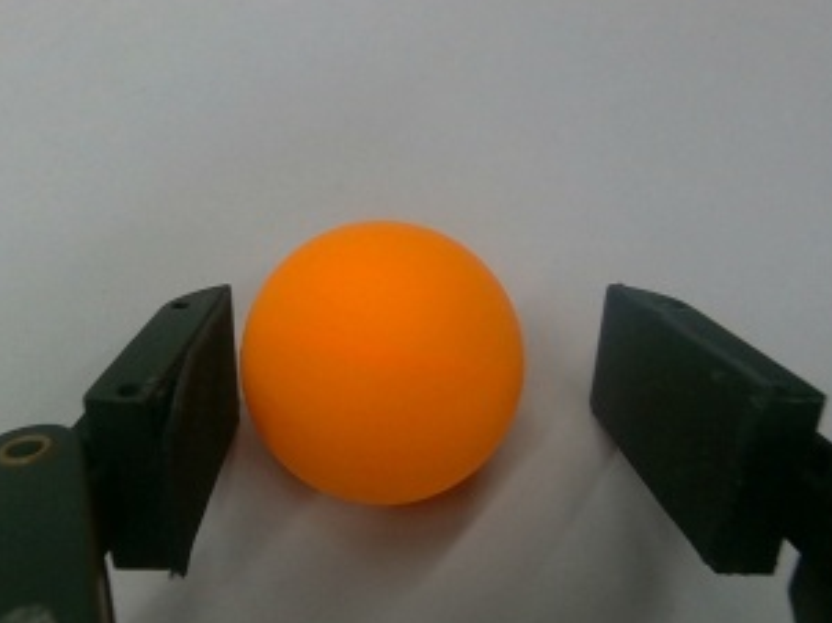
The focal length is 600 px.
required jaw opening for the orange ball (m) = 0.037
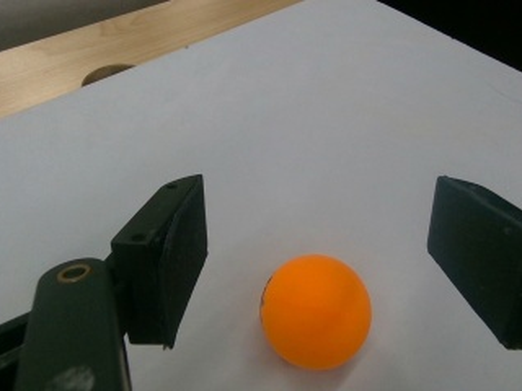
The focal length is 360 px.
required jaw opening for the small round orange plastic ball (m) = 0.039
